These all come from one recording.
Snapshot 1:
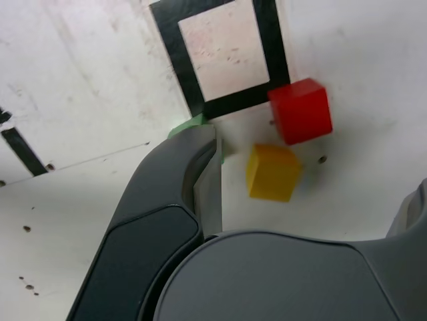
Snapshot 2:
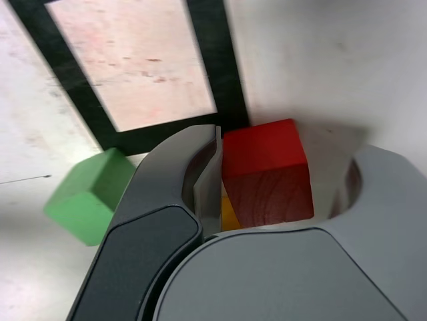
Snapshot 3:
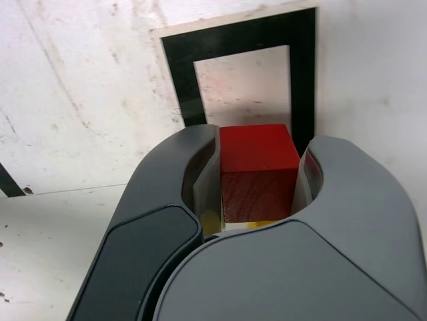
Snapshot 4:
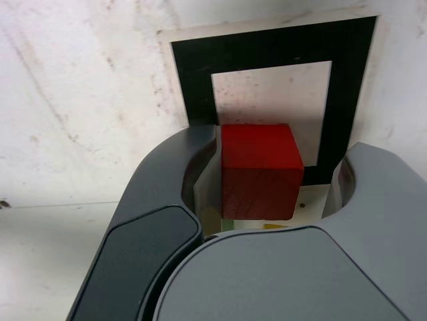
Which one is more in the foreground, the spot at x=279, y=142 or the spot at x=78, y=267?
the spot at x=279, y=142
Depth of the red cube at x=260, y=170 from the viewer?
12.2 cm
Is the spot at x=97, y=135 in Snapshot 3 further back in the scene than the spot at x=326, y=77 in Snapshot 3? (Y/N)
Y
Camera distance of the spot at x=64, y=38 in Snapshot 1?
22.3 cm
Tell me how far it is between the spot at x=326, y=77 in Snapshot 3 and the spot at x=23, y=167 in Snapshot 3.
25.9 cm
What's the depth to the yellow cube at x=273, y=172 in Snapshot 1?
23.3 cm
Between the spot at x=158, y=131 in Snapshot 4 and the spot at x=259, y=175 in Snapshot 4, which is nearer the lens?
the spot at x=259, y=175 in Snapshot 4
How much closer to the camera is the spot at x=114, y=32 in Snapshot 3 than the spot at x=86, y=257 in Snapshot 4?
9.3 cm
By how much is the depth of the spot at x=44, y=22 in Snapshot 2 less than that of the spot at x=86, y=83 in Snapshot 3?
6.4 cm
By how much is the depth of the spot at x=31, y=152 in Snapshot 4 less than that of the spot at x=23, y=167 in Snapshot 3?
5.6 cm
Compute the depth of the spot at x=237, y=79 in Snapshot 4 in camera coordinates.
13.8 cm
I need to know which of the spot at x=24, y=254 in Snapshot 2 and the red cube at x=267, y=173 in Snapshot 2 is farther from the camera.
the spot at x=24, y=254 in Snapshot 2
